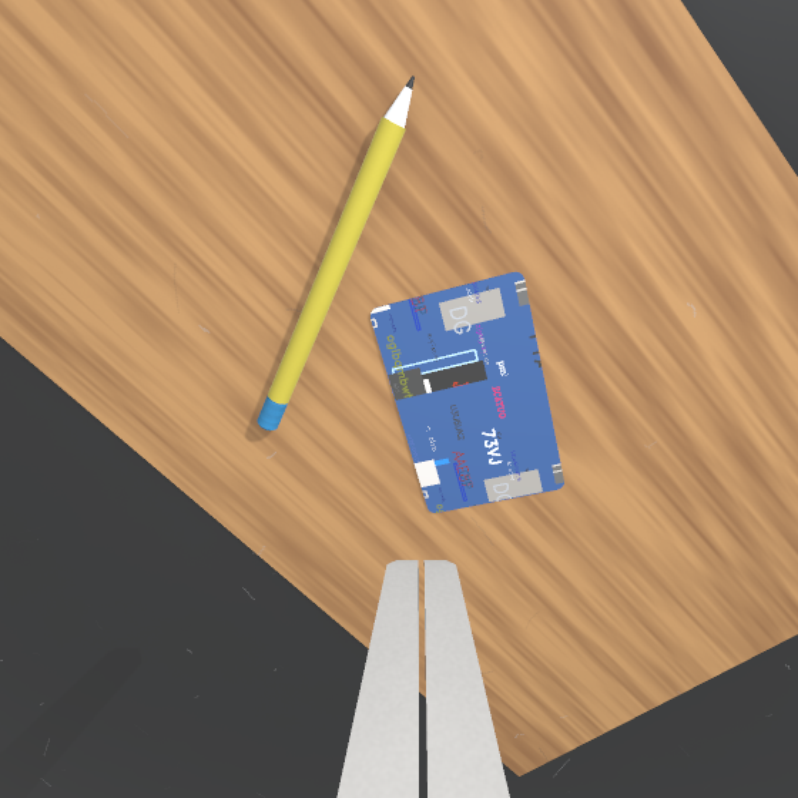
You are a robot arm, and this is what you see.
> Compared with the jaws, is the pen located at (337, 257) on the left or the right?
left
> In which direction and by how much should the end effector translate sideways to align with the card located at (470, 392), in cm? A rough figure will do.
right: 2 centimetres
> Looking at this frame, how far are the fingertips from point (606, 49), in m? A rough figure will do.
0.16 metres
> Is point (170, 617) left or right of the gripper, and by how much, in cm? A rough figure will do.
left: 11 centimetres
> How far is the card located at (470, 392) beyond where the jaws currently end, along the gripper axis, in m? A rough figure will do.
0.11 metres
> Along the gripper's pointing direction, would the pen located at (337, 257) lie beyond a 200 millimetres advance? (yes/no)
no
